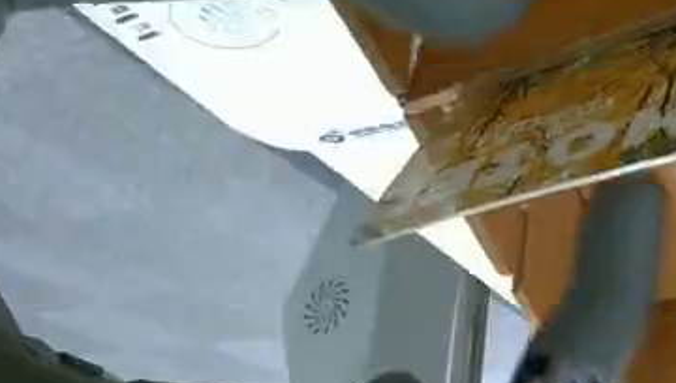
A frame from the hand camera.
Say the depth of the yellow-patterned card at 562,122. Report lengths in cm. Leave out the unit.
11.7
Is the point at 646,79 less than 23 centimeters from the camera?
yes
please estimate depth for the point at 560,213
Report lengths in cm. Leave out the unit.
20.5
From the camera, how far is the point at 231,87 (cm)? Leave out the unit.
26.9
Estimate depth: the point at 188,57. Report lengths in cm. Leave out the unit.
25.7
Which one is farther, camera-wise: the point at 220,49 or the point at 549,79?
point at 220,49
